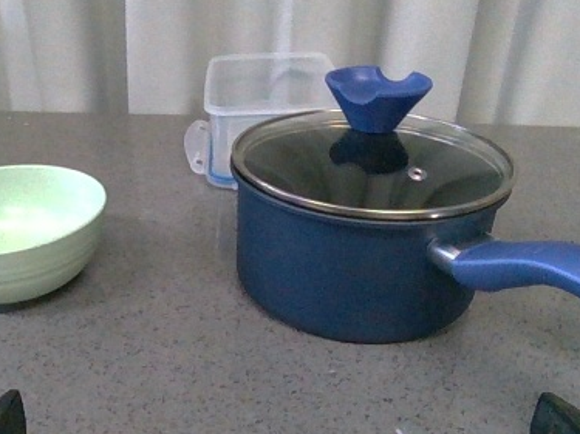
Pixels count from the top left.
1. Give me the depth of point 257,372. Report lengths in mm. Answer in a sentence.
The depth at point 257,372 is 331 millimetres.
2. How far off is point 37,141 from whoever took this picture, in mm? Answer in a sentence.
The estimated depth of point 37,141 from the camera is 645 millimetres.
3. Which is closer: point 395,98, point 183,11? Answer in a sentence.
In this photo, of point 395,98 and point 183,11, the one closer to the camera is point 395,98.
4. Depth reading at point 71,360, in mm? Answer in a sentence.
Point 71,360 lies at roughly 329 millimetres from the camera.
